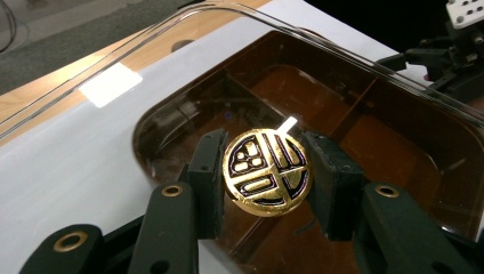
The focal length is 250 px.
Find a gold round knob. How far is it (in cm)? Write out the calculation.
Pixel: (266, 172)
Edge pixels: (267, 128), (267, 216)
Size in the image = 216 - 128 = 88 px
Physical size: about 3.4 cm
Depth = focal length * physical size / size in the image = 250 * 3.4 / 88 = 9.7 cm
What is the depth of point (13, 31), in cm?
131.4
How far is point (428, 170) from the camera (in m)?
0.273
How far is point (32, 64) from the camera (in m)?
1.203
